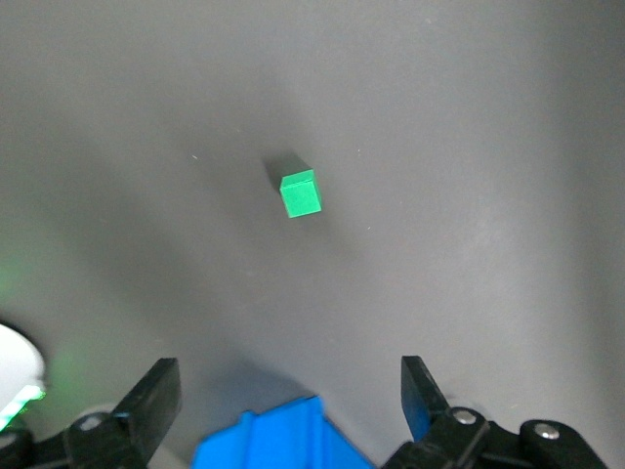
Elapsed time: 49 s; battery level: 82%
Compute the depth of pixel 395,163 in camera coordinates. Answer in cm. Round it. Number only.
41
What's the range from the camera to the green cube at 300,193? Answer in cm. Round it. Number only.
40
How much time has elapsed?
49 s
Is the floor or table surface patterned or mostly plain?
It is mostly plain grey, with a few tiny pale specks.
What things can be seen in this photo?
Green cube, blue object, white rounded object, black gripper fingers
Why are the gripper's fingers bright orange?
They aren't orange; the gripper's fingers are black.
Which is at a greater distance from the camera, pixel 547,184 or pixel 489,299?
pixel 489,299
